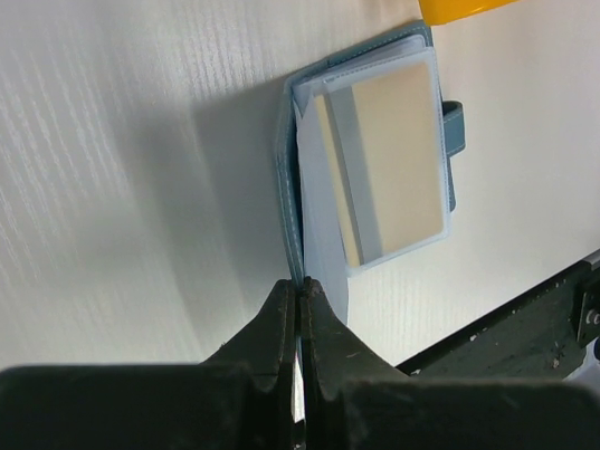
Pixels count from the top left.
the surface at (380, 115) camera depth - 18.0cm
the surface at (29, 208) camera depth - 14.4cm
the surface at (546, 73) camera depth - 26.7cm
